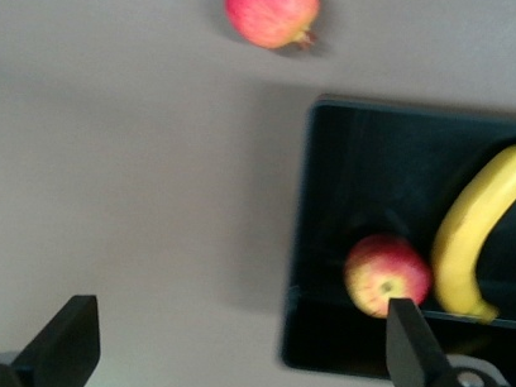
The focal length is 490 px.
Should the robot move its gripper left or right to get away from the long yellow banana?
Left
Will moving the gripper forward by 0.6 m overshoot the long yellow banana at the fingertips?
Yes
